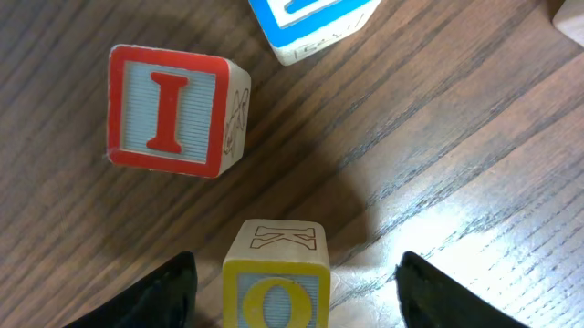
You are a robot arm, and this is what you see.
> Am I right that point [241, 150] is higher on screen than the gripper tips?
yes
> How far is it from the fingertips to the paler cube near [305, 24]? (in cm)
7.2 cm
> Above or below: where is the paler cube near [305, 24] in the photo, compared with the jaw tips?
above
